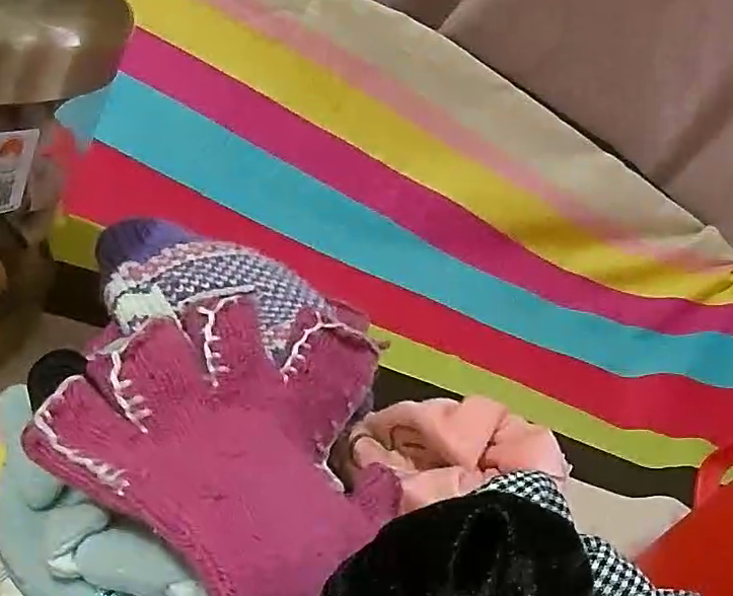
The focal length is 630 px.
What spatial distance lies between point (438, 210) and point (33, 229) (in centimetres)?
35.2

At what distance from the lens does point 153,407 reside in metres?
0.15

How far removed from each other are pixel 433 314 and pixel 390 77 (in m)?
0.20

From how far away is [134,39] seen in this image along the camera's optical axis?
41.1 centimetres

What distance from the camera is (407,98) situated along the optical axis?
0.50 metres

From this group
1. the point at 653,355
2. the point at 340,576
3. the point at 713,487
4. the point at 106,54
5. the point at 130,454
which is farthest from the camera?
the point at 653,355

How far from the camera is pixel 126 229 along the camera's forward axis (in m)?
0.24

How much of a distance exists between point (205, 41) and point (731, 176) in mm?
514

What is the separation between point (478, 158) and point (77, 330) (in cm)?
36.7

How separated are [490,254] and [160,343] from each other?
40.3cm

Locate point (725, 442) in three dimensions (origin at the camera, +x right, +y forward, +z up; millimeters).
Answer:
(326, 491, -117)

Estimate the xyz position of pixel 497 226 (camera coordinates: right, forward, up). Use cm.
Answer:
(11.1, 53.5, 6.5)

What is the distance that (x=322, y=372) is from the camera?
7.49 inches

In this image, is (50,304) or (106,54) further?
(50,304)

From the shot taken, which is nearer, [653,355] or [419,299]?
[419,299]

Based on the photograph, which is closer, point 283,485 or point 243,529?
point 243,529

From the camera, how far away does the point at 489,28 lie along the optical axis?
49.9 cm

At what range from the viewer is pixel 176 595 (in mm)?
115

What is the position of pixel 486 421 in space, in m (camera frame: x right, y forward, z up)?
(0.053, 0.269, -0.054)

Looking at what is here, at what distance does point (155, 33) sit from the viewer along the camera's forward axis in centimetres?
42.0

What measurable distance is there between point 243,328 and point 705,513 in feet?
0.78

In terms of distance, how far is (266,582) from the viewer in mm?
112

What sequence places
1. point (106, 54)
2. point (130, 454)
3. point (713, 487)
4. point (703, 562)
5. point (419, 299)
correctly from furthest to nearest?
point (419, 299)
point (713, 487)
point (703, 562)
point (106, 54)
point (130, 454)
